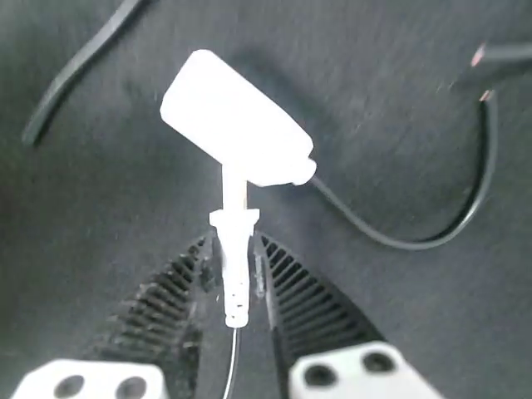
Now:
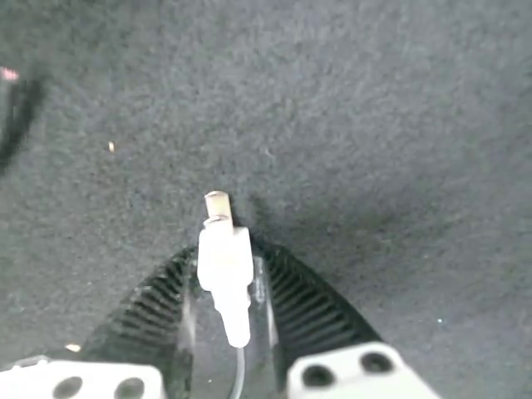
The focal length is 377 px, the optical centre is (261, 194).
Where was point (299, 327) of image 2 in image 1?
on the gripper
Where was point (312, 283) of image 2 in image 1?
on the gripper
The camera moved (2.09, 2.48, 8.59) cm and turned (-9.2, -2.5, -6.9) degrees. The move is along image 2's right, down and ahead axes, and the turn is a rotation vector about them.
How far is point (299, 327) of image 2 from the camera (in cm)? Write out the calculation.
Same point in image 1: it moves with the camera, so can't triangulate
Estimated depth ≈ 9.1 cm
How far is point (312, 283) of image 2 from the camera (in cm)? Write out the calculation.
Same point in image 1: it moves with the camera, so can't triangulate
Estimated depth ≈ 10.5 cm
